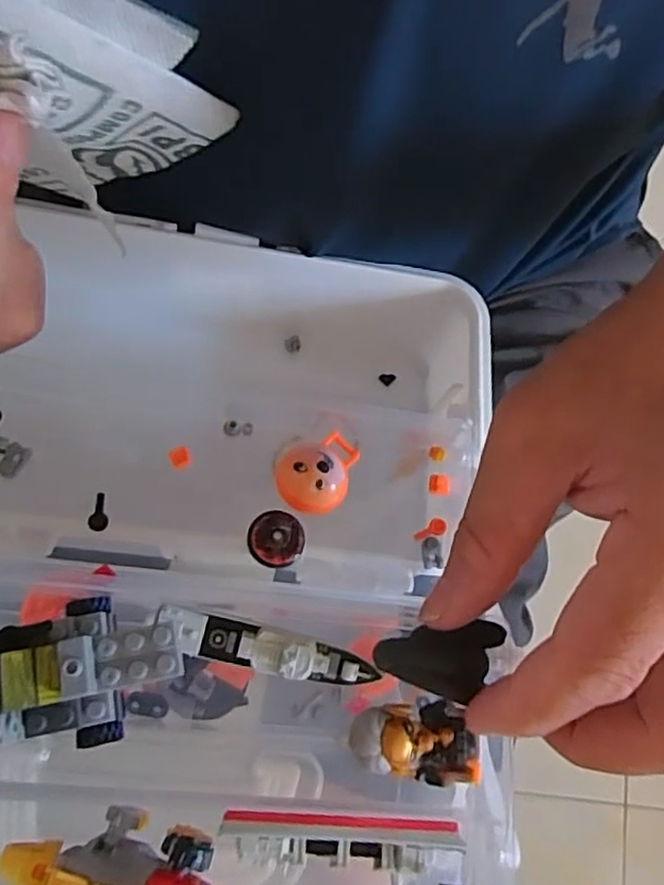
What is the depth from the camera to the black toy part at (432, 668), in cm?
22.2
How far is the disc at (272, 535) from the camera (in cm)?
27.5
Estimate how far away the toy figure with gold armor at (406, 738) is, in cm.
21.8
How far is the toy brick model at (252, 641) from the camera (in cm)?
22.4
